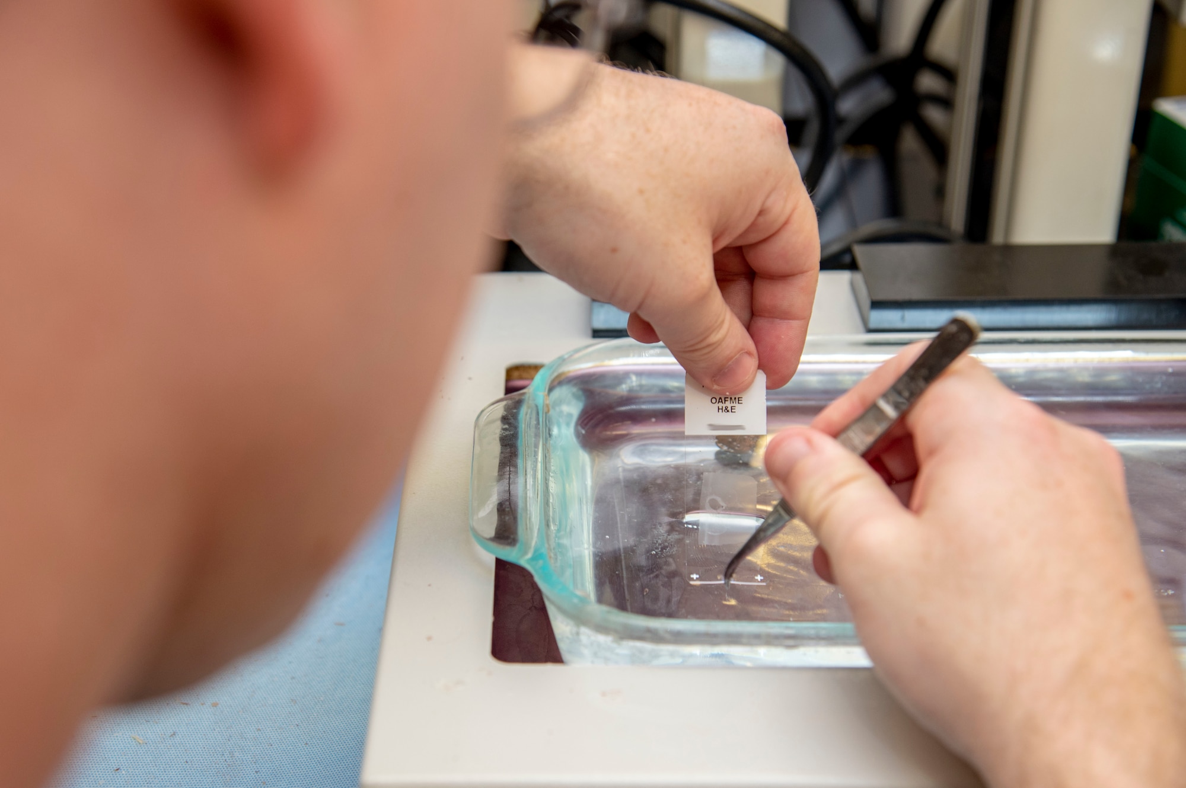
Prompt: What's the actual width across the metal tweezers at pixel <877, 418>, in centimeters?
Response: approx. 0.9 centimeters

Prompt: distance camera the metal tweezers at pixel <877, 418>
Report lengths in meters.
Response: approx. 0.372 meters

